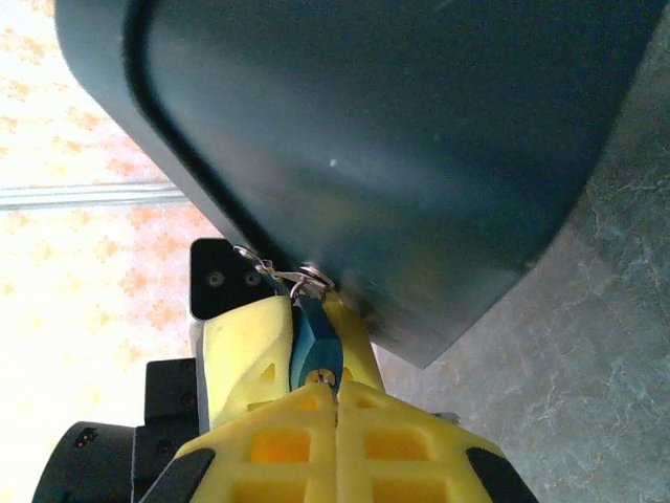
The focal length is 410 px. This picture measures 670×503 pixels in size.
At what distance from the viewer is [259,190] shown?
0.08 m

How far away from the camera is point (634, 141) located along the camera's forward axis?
0.15m

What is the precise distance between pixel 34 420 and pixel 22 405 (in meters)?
0.04

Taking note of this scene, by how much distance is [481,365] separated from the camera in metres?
0.29

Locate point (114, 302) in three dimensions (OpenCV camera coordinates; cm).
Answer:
(-43.4, 10.5, 78.5)

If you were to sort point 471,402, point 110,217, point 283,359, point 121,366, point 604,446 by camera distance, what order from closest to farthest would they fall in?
point 283,359, point 604,446, point 471,402, point 121,366, point 110,217

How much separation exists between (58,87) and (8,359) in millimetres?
496

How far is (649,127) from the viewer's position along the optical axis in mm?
142

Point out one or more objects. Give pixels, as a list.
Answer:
- starry-night tin (398,127)

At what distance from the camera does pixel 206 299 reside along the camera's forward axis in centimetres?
19.1

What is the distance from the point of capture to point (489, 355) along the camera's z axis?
0.915 ft

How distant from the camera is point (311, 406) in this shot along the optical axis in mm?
81

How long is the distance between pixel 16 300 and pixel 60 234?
144 mm

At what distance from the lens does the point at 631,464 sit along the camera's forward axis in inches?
6.26

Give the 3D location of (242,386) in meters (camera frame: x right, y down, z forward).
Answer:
(-0.026, 0.037, 0.109)

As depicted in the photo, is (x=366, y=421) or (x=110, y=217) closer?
(x=366, y=421)

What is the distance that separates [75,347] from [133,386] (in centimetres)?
13.2

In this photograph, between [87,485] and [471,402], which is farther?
[471,402]
